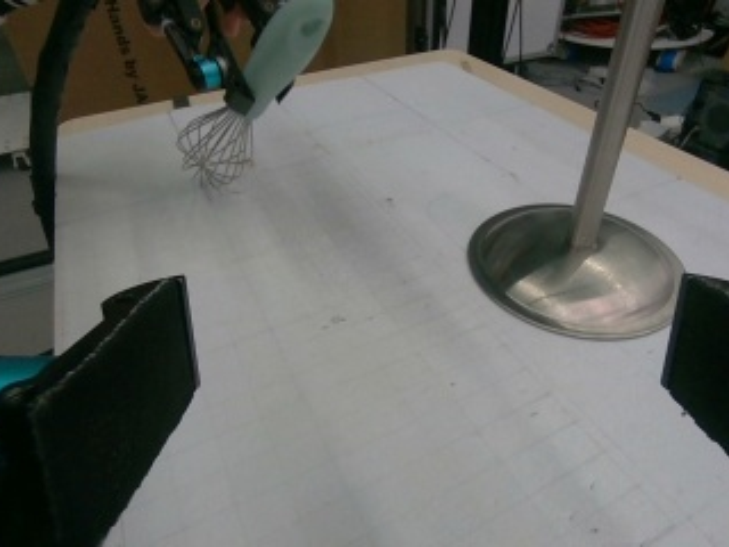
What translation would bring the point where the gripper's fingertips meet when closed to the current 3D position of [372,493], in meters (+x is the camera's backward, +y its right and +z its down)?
(-0.113, -0.008, 0.094)

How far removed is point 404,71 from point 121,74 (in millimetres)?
1187

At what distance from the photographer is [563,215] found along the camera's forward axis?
0.38m

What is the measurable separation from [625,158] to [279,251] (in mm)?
339

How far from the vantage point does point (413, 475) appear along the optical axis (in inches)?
9.07

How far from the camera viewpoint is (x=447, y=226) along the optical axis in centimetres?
38.6

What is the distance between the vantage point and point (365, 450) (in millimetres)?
242

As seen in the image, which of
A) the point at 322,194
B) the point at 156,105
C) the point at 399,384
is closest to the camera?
the point at 399,384

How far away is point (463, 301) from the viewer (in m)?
0.32

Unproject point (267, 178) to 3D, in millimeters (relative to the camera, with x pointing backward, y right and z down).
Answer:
(-457, -89, -87)

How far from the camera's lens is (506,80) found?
63.4 centimetres

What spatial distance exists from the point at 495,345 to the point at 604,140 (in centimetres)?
13.5

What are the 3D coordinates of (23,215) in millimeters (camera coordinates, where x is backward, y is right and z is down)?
(-1600, -1090, -186)

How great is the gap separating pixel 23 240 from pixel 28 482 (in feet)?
5.71

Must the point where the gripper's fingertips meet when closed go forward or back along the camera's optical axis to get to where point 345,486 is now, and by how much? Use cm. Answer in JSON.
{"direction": "forward", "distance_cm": 11.6}

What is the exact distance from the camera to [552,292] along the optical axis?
315 millimetres

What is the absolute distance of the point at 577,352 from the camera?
28.4 centimetres

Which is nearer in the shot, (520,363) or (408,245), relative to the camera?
(520,363)

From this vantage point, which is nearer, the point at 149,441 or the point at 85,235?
the point at 149,441

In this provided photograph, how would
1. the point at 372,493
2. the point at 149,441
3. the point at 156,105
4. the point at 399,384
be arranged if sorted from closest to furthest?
the point at 149,441
the point at 372,493
the point at 399,384
the point at 156,105

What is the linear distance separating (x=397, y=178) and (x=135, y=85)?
140.8cm

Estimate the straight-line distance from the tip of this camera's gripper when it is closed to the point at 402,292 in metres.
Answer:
0.22

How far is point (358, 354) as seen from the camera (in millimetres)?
289

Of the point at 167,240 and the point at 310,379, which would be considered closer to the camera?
the point at 310,379

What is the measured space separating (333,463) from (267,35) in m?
0.20

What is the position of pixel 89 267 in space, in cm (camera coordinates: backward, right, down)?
(-36.3, -19.9, -0.4)

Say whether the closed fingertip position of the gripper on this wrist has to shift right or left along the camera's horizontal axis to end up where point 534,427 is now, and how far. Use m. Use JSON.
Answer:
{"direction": "right", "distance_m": 0.074}
